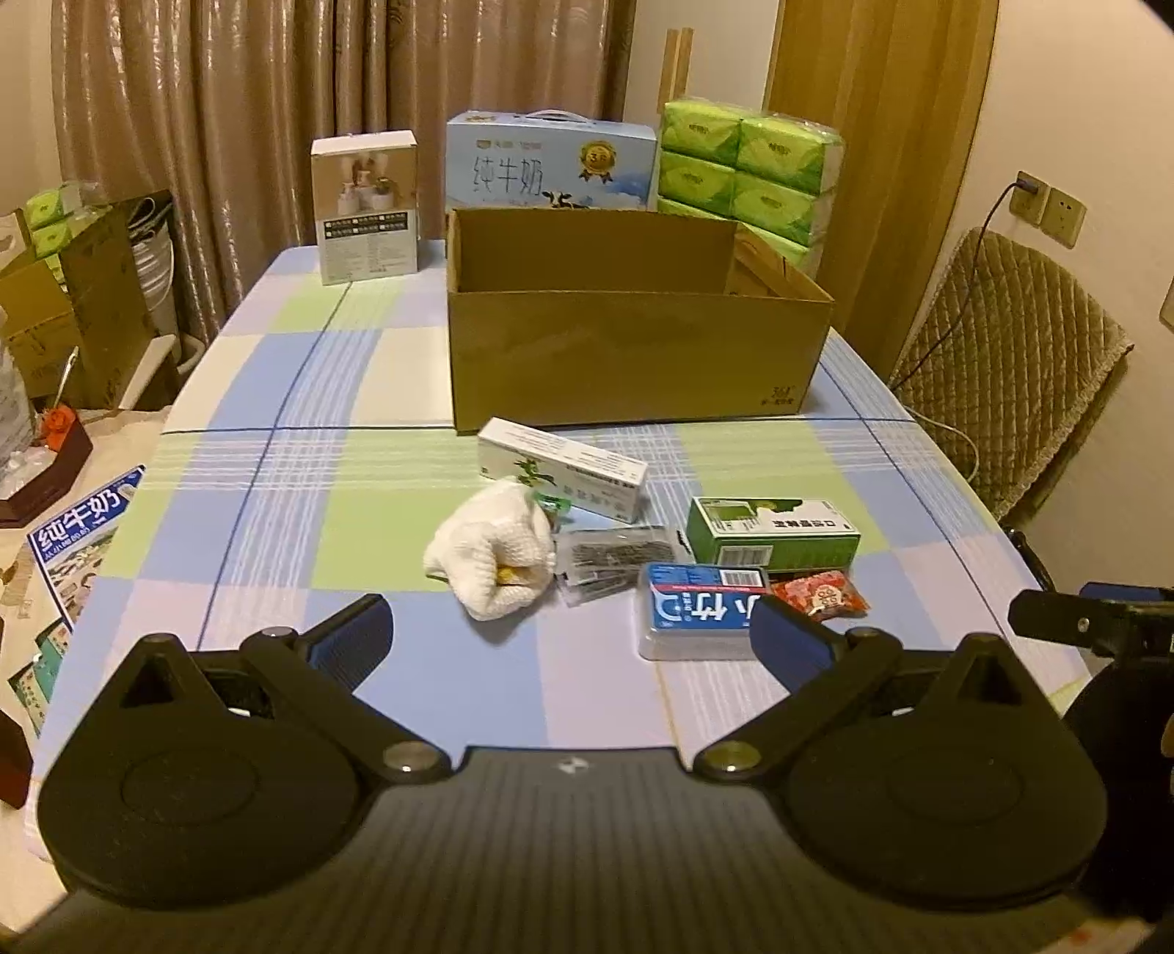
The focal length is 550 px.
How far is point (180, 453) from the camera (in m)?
0.400
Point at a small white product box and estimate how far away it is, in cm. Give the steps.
Location: (601, 481)
Endpoints: (477, 444), (640, 493)
Apparent span = √((640 − 477)² + (493 − 444)²) = 170 px
Physical span ≈ 12.6 cm
Depth = focal length × physical span / apparent span = 550 × 12.6 / 170 = 40.8 cm
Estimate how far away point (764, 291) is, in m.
0.547
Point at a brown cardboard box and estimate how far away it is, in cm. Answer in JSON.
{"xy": [580, 316], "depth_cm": 39.8}
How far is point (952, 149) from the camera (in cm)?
74.7
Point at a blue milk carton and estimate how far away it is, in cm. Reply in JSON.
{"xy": [548, 157], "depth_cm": 62.1}
